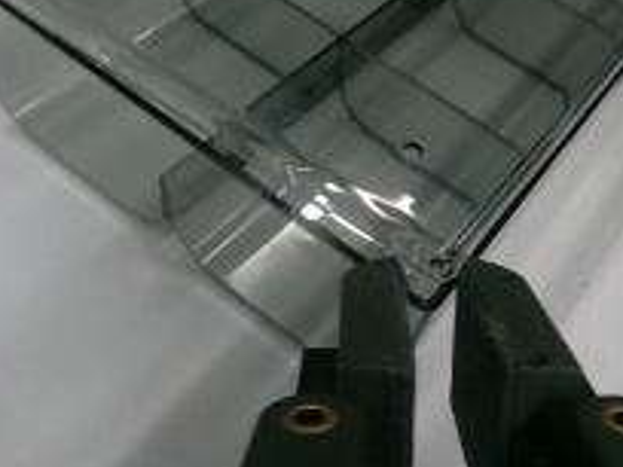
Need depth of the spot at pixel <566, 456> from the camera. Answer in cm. The camera is 6.7 centimetres from the spot at pixel <566, 456>.
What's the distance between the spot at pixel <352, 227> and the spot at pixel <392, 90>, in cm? The distance is about 10.0 centimetres.
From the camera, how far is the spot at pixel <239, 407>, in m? Close to 0.141 metres.
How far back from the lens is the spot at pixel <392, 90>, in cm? About 19.7 centimetres from the camera.
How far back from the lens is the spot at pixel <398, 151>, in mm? About 185 millimetres.
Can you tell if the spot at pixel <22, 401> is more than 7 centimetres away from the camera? yes
